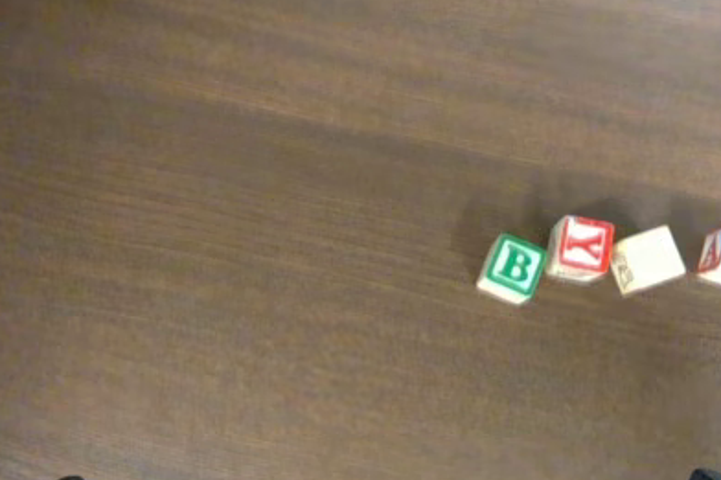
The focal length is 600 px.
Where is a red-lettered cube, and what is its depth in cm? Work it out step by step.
Pixel: (578, 247)
Opposite edges: (548, 243), (609, 256)
Span in pixels = sqrt((609 - 548)^2 + (256 - 243)^2) = 62 px
Actual span: about 3.6 cm
Depth = focal length * actual span / span in pixels = 600 * 3.6 / 62 = 34.8 cm
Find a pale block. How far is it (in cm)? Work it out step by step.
Pixel: (646, 260)
Opposite edges: (613, 272), (675, 249)
Span in pixels = sqrt((675 - 613)^2 + (272 - 249)^2) = 66 px
Actual span: about 3.7 cm
Depth = focal length * actual span / span in pixels = 600 * 3.7 / 66 = 33.6 cm
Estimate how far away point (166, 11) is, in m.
0.407
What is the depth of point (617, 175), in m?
0.391
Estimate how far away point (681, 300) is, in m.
0.379
